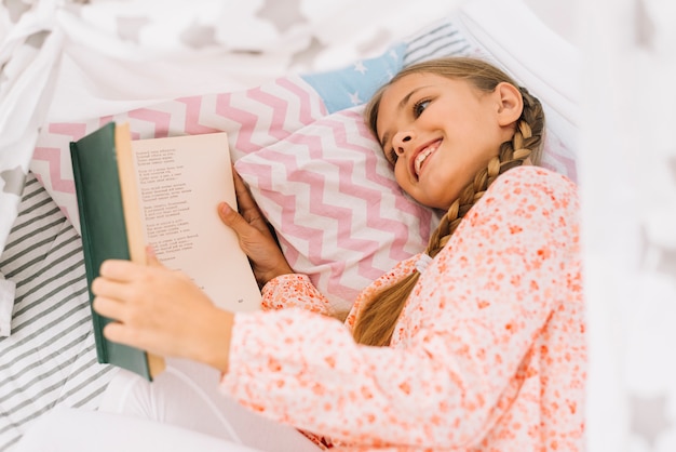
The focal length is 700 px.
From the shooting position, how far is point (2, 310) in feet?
3.38

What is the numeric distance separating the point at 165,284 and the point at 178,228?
47 centimetres

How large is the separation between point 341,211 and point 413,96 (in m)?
0.23

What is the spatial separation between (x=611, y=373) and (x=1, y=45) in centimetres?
74

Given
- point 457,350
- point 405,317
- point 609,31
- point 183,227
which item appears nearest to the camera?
point 609,31

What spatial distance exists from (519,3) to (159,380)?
0.88 meters

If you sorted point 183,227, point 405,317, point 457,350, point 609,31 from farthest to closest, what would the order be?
1. point 183,227
2. point 405,317
3. point 457,350
4. point 609,31

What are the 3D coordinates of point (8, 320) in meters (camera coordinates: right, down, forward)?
(-0.49, 0.14, 1.03)

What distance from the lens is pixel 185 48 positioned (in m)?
0.69

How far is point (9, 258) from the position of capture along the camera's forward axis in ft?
3.63

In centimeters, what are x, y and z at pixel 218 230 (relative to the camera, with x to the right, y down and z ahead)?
(-20, 1, 120)

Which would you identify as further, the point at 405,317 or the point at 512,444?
the point at 405,317

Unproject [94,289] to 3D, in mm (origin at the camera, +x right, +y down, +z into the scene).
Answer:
(-242, 63, 698)

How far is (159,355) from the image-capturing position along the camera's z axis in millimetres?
717

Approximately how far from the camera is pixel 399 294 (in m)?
1.06

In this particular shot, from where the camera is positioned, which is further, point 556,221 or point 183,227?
point 183,227

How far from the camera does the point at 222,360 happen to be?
685mm

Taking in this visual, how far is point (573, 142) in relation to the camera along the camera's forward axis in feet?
3.94

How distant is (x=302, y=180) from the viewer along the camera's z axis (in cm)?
122

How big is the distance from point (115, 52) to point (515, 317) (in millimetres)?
508

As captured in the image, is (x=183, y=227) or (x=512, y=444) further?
(x=183, y=227)

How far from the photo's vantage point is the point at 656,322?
579mm

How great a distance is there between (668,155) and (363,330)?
1.95 feet
